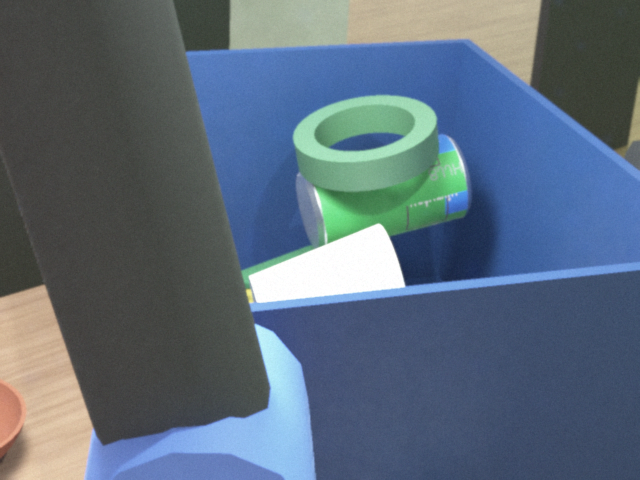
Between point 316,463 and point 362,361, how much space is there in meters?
0.07

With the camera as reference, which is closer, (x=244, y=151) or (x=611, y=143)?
(x=244, y=151)

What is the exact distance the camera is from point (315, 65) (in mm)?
1006

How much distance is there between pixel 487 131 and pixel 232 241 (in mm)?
531

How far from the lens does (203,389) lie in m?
0.50

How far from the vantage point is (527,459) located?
2.374 feet

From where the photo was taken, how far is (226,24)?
55.18 inches

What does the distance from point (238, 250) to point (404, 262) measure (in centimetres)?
15.3

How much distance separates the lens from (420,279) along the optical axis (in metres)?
1.12

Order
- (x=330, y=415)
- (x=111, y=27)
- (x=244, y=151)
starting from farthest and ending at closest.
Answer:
(x=244, y=151) > (x=330, y=415) > (x=111, y=27)

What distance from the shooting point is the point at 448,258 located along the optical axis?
1107mm

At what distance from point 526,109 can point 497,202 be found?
93 mm

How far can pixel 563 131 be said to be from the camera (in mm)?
885

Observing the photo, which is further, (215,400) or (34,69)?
(215,400)

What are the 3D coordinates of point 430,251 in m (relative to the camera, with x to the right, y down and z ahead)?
(0.098, 0.010, 1.118)

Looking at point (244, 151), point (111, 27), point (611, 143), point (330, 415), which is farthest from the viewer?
point (611, 143)

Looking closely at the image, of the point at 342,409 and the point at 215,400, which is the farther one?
the point at 342,409

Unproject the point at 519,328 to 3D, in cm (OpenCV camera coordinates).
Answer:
(10.7, 4.7, 67.9)

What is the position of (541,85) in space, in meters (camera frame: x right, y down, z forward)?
(0.608, -0.424, 3.477)

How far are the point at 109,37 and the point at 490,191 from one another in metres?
0.61

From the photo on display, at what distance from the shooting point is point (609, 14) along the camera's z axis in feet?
11.66

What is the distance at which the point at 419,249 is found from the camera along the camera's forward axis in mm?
1114

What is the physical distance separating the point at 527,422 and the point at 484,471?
0.04 m
